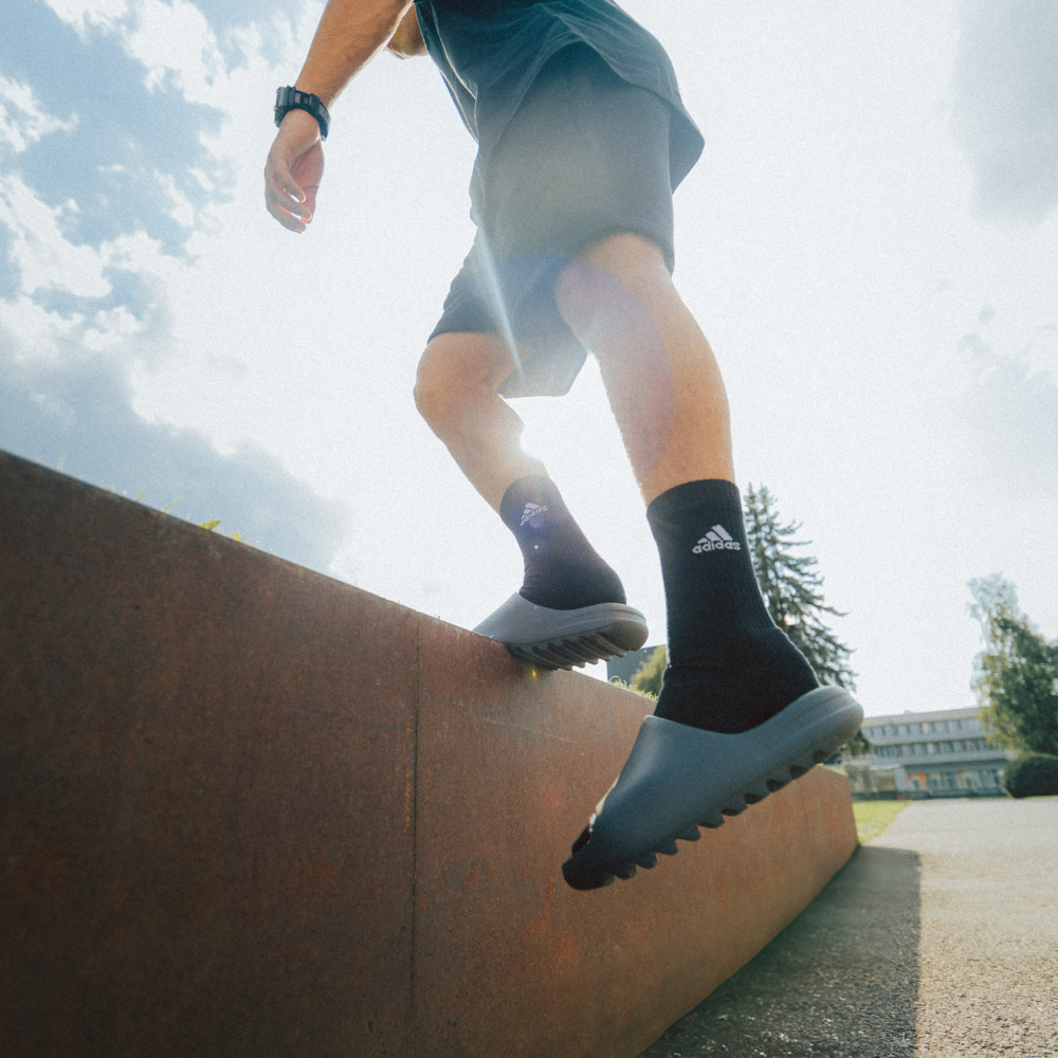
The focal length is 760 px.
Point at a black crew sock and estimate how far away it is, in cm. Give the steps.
Pixel: (718, 617)
Edges: (689, 481), (744, 729)
Apparent span = √((744 − 689)² + (729 − 481)²) = 254 px
Actual span ≈ 23.0 cm
Distance = focal length × actual span / apparent span = 760 × 23.0 / 254 = 68.8 cm
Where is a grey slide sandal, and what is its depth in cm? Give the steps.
Pixel: (701, 782)
Edges: (562, 864), (854, 699)
Apparent span = √((854 − 562)² + (864 − 699)²) = 335 px
Actual span ≈ 27.6 cm
Distance = focal length × actual span / apparent span = 760 × 27.6 / 335 = 62.6 cm
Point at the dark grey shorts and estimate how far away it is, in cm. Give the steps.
Pixel: (558, 210)
Edges: (497, 390), (612, 73)
Apparent span = √((612 − 497)² + (390 − 73)²) = 337 px
Actual span ≈ 35.3 cm
Distance = focal length × actual span / apparent span = 760 × 35.3 / 337 = 79.6 cm
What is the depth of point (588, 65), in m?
0.80
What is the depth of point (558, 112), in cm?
78.6
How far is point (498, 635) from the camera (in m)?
0.83
